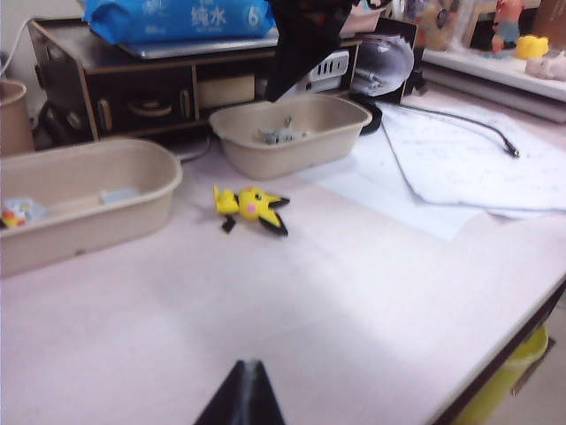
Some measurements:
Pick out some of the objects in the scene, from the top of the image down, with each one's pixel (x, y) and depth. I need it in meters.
- blue wet wipes pack: [118, 21]; 0.382 m
- yellow duck toy: [528, 47]; 0.734 m
- pink pig figurine: [552, 68]; 0.641 m
- beige plastic bin: [332, 125]; 0.523 m
- beige plastic bin: [16, 137]; 0.350 m
- white paper sheet: [443, 160]; 0.495 m
- white paper sheet: [370, 176]; 0.452 m
- beige plastic bin: [69, 182]; 0.361 m
- yellow duck toy: [253, 203]; 0.353 m
- yellow trash can: [492, 394]; 0.878 m

